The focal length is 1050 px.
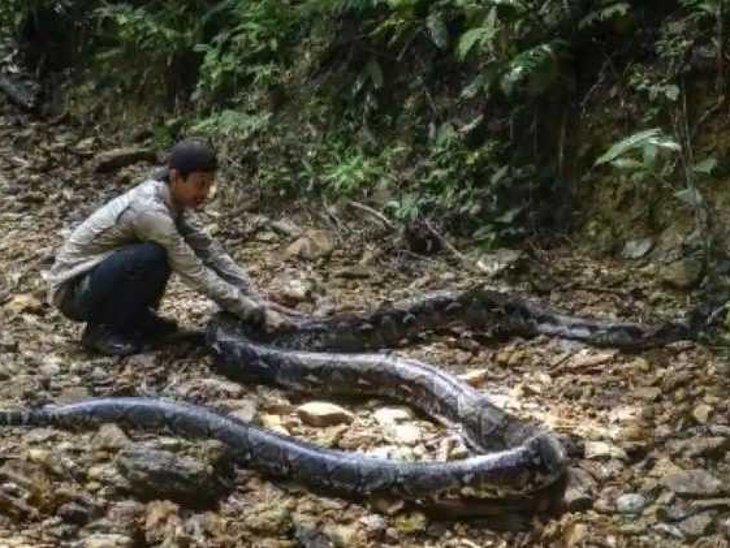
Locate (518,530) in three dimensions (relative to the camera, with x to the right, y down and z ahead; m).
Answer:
(0.67, 1.13, 4.65)

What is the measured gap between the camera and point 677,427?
5405mm

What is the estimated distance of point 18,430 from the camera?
540 cm

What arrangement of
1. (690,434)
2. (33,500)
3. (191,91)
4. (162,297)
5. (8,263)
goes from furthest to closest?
(191,91) > (8,263) > (162,297) > (690,434) > (33,500)

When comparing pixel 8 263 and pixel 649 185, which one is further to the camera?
pixel 8 263

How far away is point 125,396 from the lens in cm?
601

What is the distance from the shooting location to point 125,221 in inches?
264

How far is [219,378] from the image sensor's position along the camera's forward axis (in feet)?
21.4

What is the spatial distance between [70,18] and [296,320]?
7.68m

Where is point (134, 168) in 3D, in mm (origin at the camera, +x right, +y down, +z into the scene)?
(-2381, -1090, 10824)

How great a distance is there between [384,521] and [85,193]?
6.70 metres

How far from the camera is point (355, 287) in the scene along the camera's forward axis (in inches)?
317

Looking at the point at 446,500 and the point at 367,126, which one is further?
the point at 367,126

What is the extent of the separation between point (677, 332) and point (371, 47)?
4.47 m

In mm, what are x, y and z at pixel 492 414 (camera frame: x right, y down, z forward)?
(646, 713, 5373)

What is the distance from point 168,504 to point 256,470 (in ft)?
2.09

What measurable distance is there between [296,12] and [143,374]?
4882 mm

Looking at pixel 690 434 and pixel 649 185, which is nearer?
pixel 690 434

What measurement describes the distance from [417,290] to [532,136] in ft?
5.17

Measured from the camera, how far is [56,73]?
1306 cm

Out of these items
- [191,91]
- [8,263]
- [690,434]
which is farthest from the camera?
[191,91]

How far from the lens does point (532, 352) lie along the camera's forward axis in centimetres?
668

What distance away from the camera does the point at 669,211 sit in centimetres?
736
